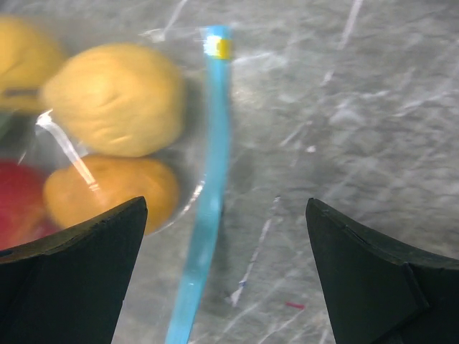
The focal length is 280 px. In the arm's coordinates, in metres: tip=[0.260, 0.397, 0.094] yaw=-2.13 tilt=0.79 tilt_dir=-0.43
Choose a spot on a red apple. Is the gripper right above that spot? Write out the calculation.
Red apple: at (24, 223)
Spot straight below the gripper: (242, 184)
Error right in the image ≈ -0.153 m
Error up in the image ≈ -0.026 m
Image right, in the arm's axes = (cos(yaw), sin(yaw)) = (cos(-2.13), sin(-2.13)) = (-0.531, -0.848)
Image up, in the arm's axes = (-sin(yaw), cos(yaw)) = (0.848, -0.531)
Move = error right × image right + error up × image up = -0.153 × (-0.531, -0.848) + (-0.026) × (0.848, -0.531) = (0.059, 0.144) m
Goal = tip + move = (0.260, 0.397) + (0.059, 0.144) = (0.319, 0.541) m
Distance to move = √(0.059² + 0.144²) = 0.156 m
Lined up (within 0.02 m)? 0.156 ≥ 0.02, so no
